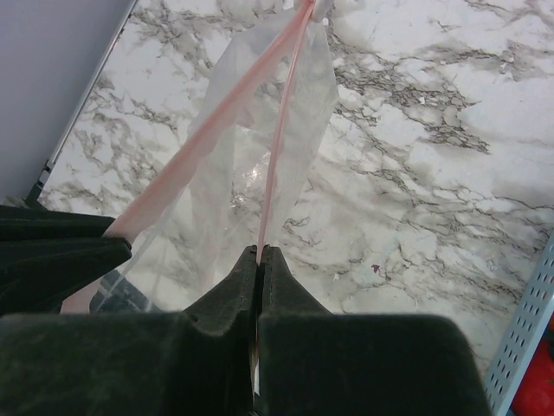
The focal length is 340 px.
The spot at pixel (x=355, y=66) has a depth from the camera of 410 millimeters.
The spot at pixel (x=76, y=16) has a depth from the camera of 523 millimeters.
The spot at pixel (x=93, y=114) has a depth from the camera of 542 millimeters.
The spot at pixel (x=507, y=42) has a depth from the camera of 359 millimeters.
